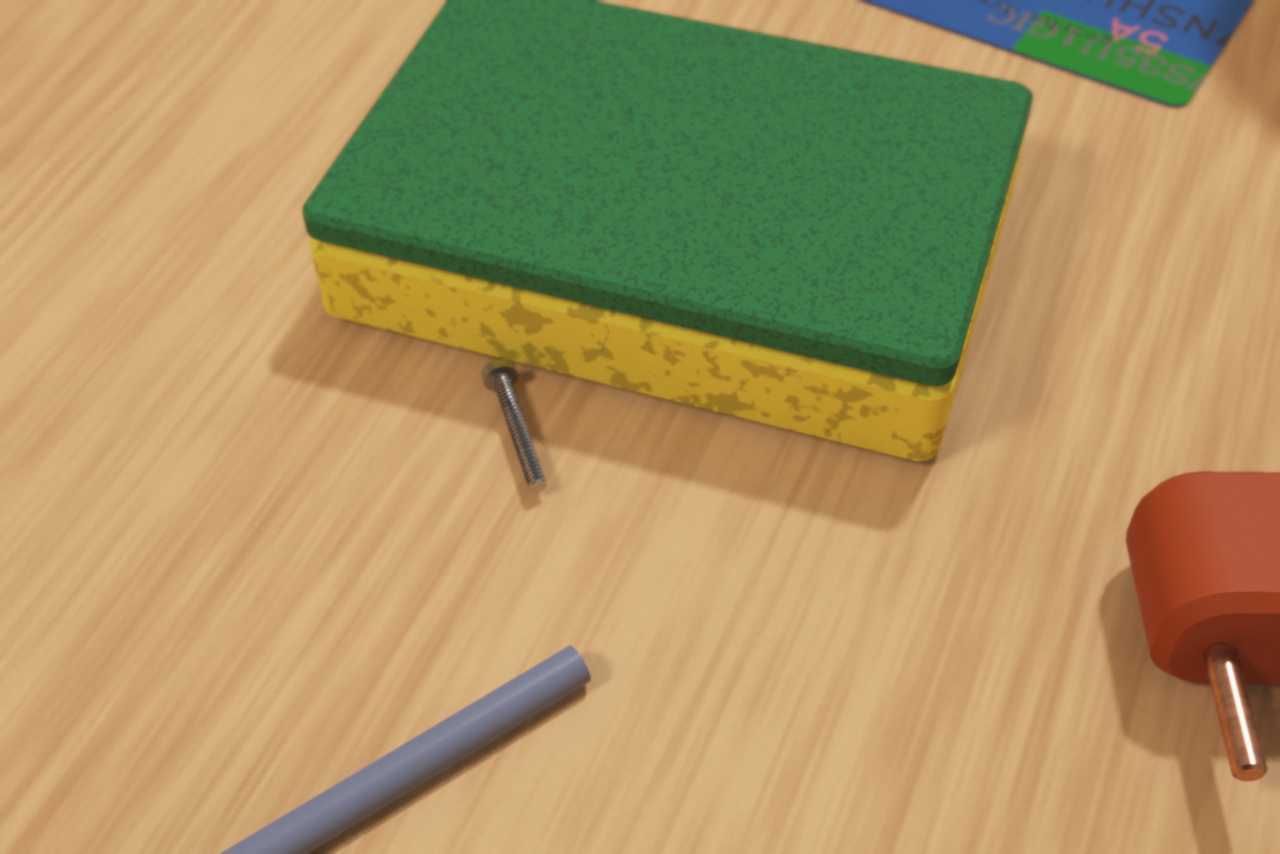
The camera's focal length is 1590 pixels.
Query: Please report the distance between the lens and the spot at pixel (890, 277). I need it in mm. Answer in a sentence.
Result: I'd estimate 238 millimeters.
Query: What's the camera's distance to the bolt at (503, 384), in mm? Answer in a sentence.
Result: It's about 252 millimeters away.
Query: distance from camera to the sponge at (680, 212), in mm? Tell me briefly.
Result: 248 millimeters, roughly.
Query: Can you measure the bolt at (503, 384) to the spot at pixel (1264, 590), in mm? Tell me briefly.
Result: 116 millimeters
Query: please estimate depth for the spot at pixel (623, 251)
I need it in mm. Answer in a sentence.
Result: The depth is 242 millimeters.
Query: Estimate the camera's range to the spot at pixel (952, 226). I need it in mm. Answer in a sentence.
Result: It's roughly 245 millimeters from the lens.
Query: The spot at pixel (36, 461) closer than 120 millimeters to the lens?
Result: No
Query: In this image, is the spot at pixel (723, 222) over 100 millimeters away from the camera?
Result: Yes
